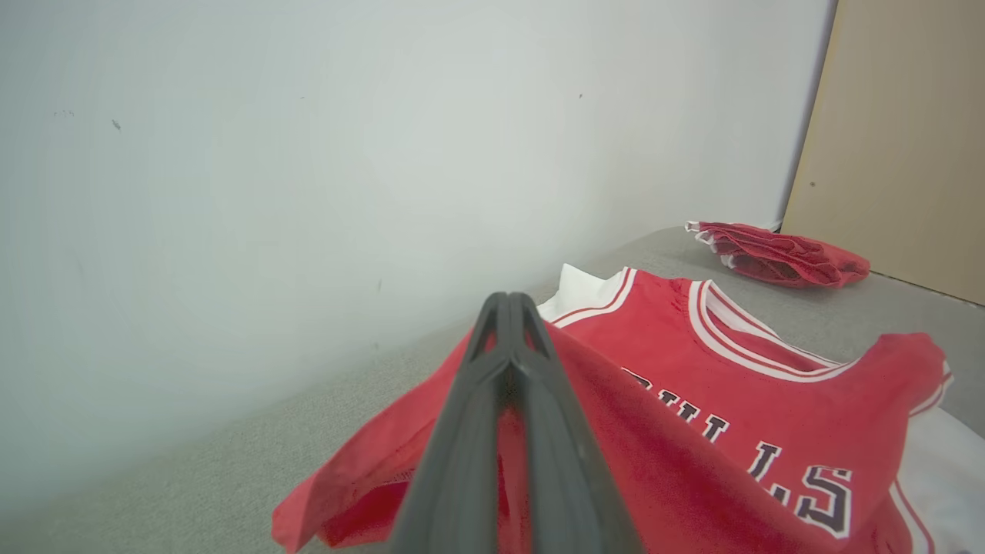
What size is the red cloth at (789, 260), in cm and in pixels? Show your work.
True size ≈ 17.8 cm
Edges: (699, 241), (865, 276)
Apparent size = √((865 − 699)² + (276 − 241)²) = 170 px
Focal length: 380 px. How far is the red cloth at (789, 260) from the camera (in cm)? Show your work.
Depth = focal length × true size ÷ apparent size = 380 × 17.8 ÷ 170 = 39.8 cm
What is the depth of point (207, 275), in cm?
39.7
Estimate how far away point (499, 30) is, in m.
0.488
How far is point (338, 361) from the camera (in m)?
0.515
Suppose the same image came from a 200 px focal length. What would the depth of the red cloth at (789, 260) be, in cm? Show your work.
Depth = focal length × true size ÷ apparent size = 200 × 17.8 ÷ 170 = 20.9 cm
